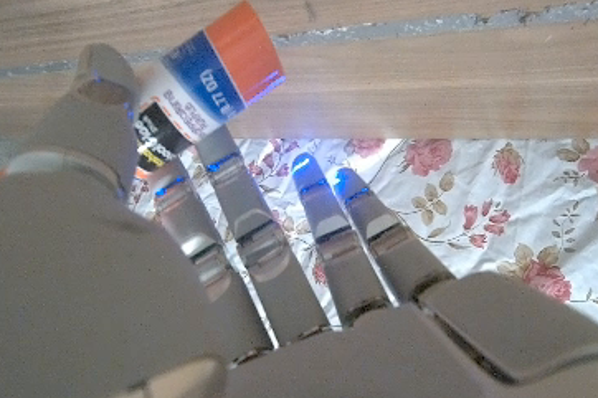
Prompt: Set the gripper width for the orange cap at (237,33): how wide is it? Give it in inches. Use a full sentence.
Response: The orange cap at (237,33) is roughly 0.6 in across.

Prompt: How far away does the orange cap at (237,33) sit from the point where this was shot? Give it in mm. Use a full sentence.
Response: The orange cap at (237,33) is at a depth of 116 mm.

